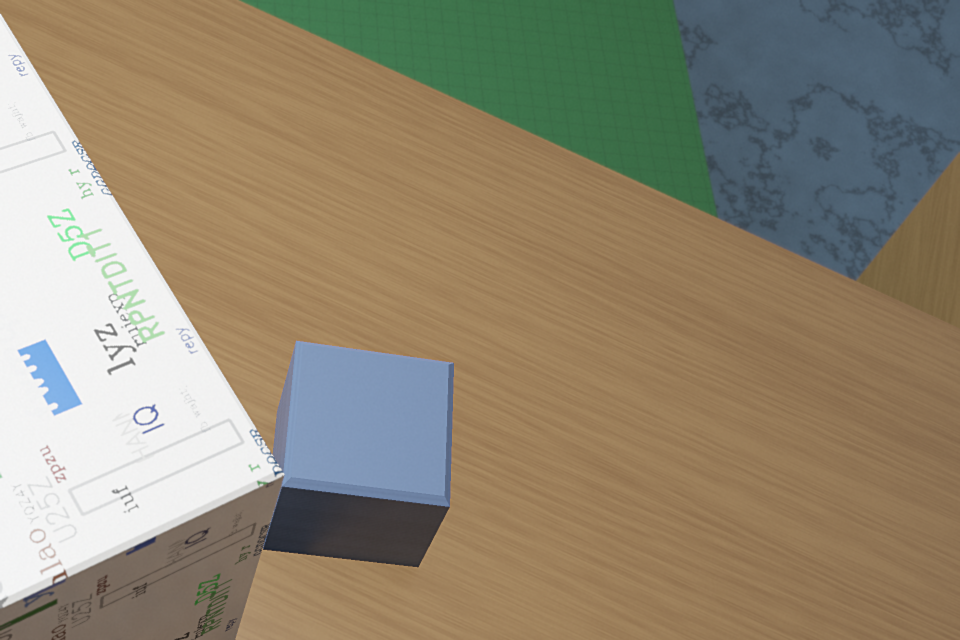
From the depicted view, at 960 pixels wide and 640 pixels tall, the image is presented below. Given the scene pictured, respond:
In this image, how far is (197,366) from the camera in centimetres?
21.9

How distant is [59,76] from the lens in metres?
0.34

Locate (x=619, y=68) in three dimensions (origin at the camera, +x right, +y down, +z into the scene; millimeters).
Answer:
(116, -209, 1261)

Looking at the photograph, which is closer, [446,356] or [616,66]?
[446,356]

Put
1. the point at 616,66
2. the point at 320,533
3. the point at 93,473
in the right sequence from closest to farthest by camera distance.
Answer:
1. the point at 93,473
2. the point at 320,533
3. the point at 616,66

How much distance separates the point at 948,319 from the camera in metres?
0.52

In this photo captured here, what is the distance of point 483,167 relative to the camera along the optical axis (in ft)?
1.16

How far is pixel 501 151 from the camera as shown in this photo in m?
0.36

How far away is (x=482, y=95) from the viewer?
1208 millimetres

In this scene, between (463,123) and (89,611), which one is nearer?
(89,611)

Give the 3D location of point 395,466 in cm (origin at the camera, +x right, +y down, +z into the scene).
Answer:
(-1.5, 2.6, 27.2)

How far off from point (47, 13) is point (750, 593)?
20.2 cm

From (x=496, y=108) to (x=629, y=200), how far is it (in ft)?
2.81

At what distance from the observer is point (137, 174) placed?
12.94 inches

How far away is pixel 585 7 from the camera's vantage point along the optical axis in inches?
50.77

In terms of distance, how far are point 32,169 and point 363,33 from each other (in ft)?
3.29

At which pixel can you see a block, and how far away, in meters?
(362, 455), 0.271 meters

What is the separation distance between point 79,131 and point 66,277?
118 mm
